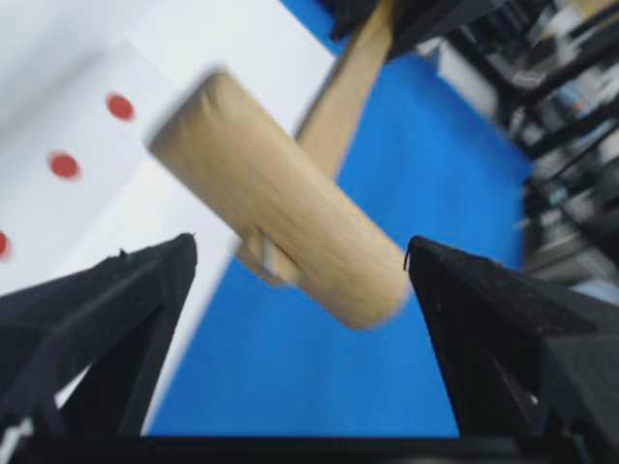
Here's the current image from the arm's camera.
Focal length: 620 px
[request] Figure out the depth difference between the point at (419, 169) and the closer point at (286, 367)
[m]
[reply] around 0.215 meters
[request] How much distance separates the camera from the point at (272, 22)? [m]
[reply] around 0.566 meters
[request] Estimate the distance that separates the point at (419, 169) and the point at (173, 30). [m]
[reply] around 0.283 meters
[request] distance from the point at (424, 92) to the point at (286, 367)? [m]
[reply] around 0.410 meters
